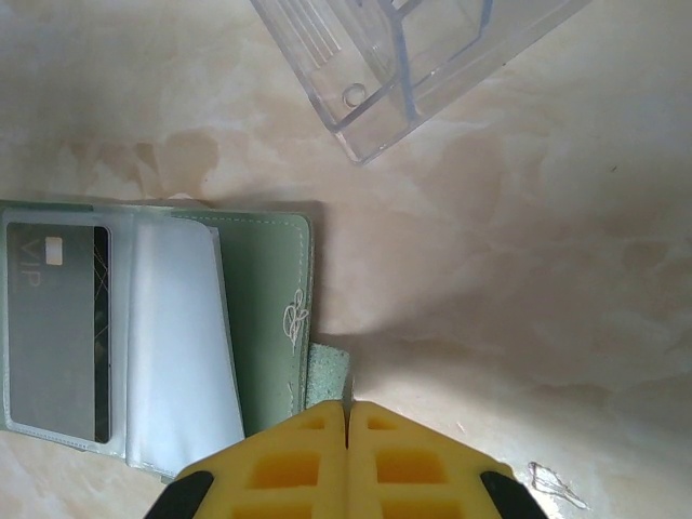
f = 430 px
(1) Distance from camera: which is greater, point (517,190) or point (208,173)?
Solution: Point (208,173)
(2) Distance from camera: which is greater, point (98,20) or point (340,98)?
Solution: Point (98,20)
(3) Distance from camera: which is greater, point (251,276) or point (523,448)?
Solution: Point (251,276)
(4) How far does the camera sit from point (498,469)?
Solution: 6.4 centimeters
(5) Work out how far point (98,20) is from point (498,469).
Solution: 20.8 centimeters
